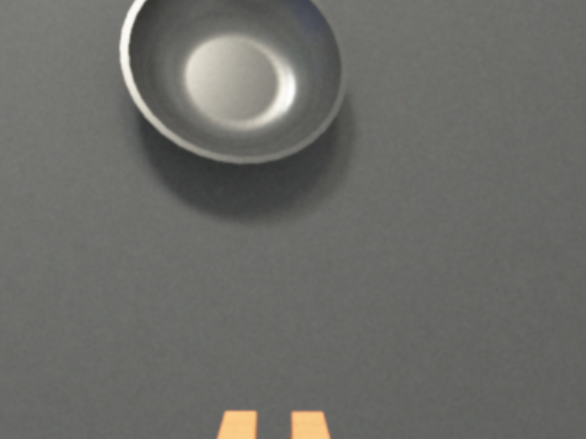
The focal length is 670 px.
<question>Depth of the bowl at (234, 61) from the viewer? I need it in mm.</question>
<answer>Approximately 330 millimetres.</answer>
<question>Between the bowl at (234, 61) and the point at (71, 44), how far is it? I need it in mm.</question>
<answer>My estimate is 77 millimetres.</answer>
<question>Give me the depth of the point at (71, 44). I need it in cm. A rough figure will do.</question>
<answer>It's about 32 centimetres away.</answer>
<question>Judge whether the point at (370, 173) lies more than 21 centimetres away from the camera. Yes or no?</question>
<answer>yes</answer>
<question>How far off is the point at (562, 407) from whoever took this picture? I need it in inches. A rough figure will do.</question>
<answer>Close to 13 inches.</answer>
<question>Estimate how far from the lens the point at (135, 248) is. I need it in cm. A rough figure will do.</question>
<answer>The depth is 30 centimetres.</answer>
